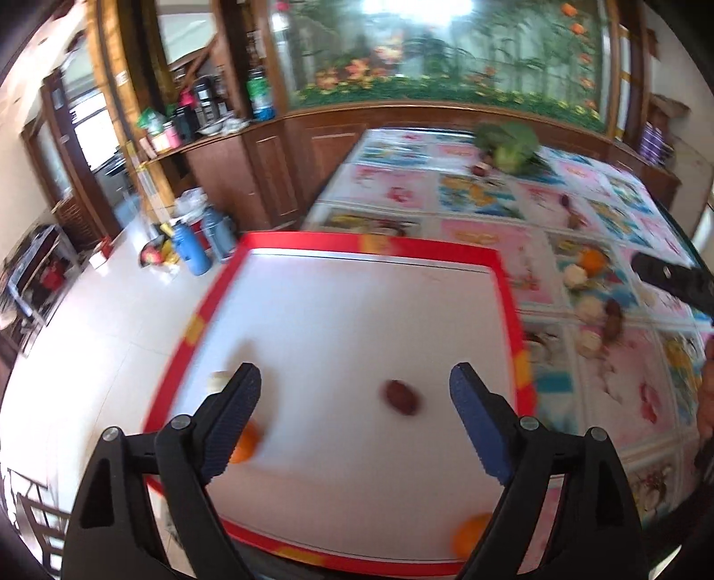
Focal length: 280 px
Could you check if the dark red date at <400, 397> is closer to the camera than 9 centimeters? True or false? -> False
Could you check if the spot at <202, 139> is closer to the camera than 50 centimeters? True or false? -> False
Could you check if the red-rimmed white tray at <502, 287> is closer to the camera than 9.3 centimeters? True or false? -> False
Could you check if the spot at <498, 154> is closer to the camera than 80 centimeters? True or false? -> True
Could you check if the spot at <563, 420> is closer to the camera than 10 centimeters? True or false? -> False
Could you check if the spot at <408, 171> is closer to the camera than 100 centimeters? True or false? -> True
